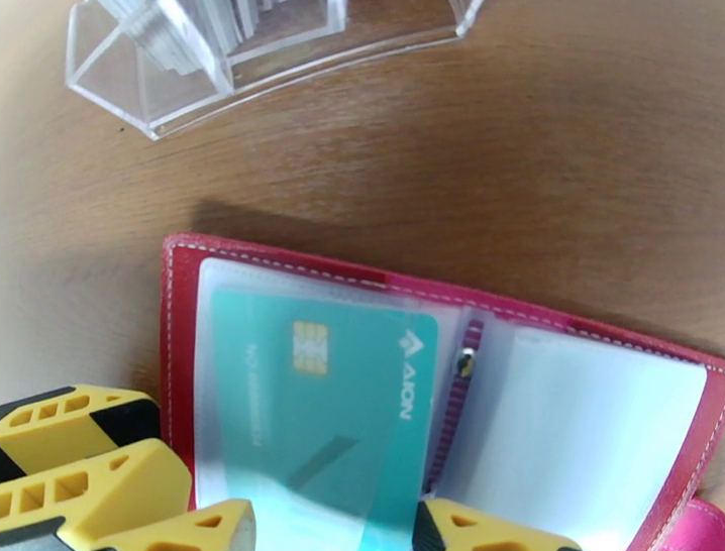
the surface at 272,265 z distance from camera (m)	0.101
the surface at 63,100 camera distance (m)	0.124
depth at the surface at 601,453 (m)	0.086
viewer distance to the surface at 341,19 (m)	0.092
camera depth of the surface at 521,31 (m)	0.082
